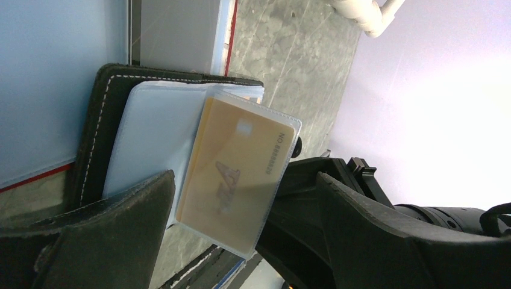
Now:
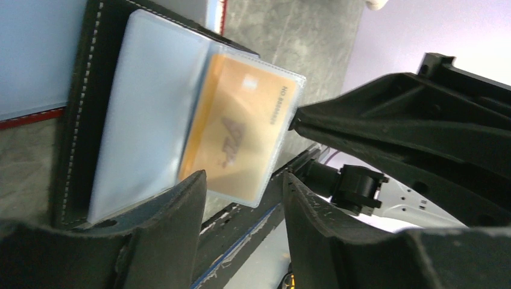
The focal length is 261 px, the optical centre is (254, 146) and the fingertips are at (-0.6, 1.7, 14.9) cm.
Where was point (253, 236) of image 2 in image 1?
[249, 263]
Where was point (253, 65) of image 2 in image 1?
[249, 109]
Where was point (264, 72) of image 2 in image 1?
[259, 117]
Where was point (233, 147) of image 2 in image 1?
[227, 194]
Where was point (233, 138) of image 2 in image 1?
[227, 184]
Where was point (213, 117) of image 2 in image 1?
[206, 160]
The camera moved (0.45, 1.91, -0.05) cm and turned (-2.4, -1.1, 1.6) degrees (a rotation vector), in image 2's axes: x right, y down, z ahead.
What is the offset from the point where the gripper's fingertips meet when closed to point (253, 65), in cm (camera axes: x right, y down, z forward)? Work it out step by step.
Same point in image 1: (249, 109)
Lens distortion: small
Without the rotation = (249, 109) rotated by (2.4, 1.1, -1.6) degrees = (253, 98)
Shift in y = 98 - 65 = 33 px
Pixels from centre = 98 - 146 = -48 px
Depth = (focal length × move down - pixels from centre × move ahead) / shift = (261 × 1.91 - (-48) × (-0.05)) / 33 = (498.51 - 2.4) / 33 = 496.11 / 33 = 15.0 cm
Right of the camera = (x - centre x) × depth / focal length = (253 - 254) × 15.0 / 261 = -0.1 cm
Down from the camera = (y - centre y) × depth / focal length = (65 - 146) × 15.0 / 261 = -4.7 cm
From the fingertips = (right, down, depth) - fingertips = (-0.1, -4.7, 15.0) - (-0.6, 1.7, 14.9) = (0.5, -6.4, 0.1) cm
Is that point where the fingertips would close? no
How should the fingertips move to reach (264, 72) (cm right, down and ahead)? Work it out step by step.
Same point in image 1: (259, 117)
Lens distortion: small
Without the rotation = (259, 117) rotated by (2.4, 1.1, -1.6) degrees = (263, 106)
Shift in y = 106 - 72 = 34 px
Pixels from centre = 106 - 146 = -40 px
Depth = (focal length × move down - pixels from centre × move ahead) / shift = (261 × 1.91 - (-40) × (-0.05)) / 34 = (498.51 - 2) / 34 = 496.51 / 34 = 14.6 cm
Right of the camera = (x - centre x) × depth / focal length = (264 - 254) × 14.6 / 261 = 0.6 cm
Down from the camera = (y - centre y) × depth / focal length = (72 - 146) × 14.6 / 261 = -4.1 cm
From the fingertips = (right, down, depth) - fingertips = (0.6, -4.1, 14.6) - (-0.6, 1.7, 14.9) = (1.2, -5.8, -0.3) cm
Is that point where the fingertips would close? no
